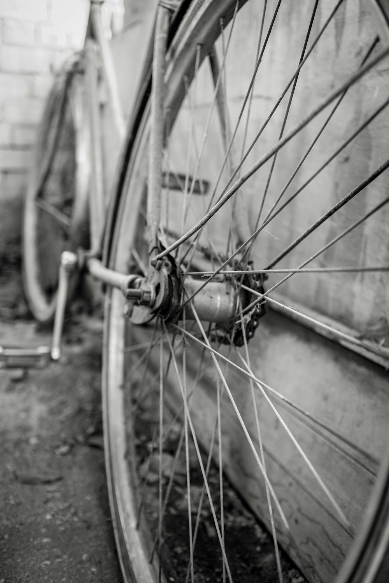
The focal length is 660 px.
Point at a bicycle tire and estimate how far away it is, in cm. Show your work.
Position in the image: (56, 193)
Edge pixels: (40, 319), (73, 58)
Apparent size = √((73 - 40)² + (319 - 58)²) = 263 px
Real size ≈ 56.8 cm
Depth = focal length × real size / apparent size = 660 × 56.8 / 263 = 142.5 cm
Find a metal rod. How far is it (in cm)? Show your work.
Position in the image: (157, 131)
Edge pixels: (152, 255), (161, 7)
Apparent size = √((161 - 152)² + (255 - 7)²) = 248 px
Real size ≈ 27.8 cm
Depth = focal length × real size / apparent size = 660 × 27.8 / 248 = 74.0 cm
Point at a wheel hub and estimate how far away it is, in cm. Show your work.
Position in the image: (203, 302)
Edge pixels: (126, 291), (266, 310)
Apparent size = √((266 - 126)² + (310 - 291)²) = 141 px
Real size ≈ 14.5 cm
Depth = focal length × real size / apparent size = 660 × 14.5 / 141 = 67.9 cm
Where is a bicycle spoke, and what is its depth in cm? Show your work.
Position in the image: (239, 418)
Edge pixels: (190, 303), (288, 529)
Apparent size = √((288 - 190)² + (529 - 303)²) = 246 px
Real size ≈ 20.9 cm
Depth = focal length × real size / apparent size = 660 × 20.9 / 246 = 56.1 cm
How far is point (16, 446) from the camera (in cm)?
91.8
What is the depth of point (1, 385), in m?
1.063
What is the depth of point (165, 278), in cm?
67.4
